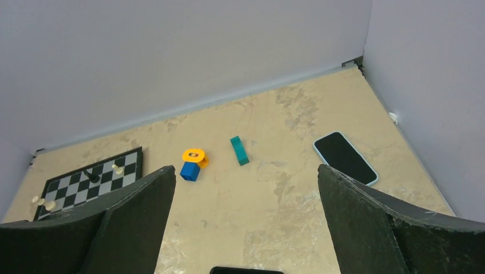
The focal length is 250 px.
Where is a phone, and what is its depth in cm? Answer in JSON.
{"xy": [337, 152], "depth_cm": 56.1}
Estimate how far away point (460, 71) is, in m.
0.39
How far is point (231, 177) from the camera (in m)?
0.61
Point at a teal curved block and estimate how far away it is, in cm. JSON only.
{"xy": [243, 160], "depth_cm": 61.0}
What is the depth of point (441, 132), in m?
0.46
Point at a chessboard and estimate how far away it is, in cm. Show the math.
Pixel: (71, 188)
Edges: (45, 199), (142, 164)
Apparent size = √((142 − 45)² + (199 − 164)²) = 103 px
True size ≈ 30.0 cm
Depth = focal length × true size ÷ apparent size = 250 × 30.0 ÷ 103 = 72.8 cm
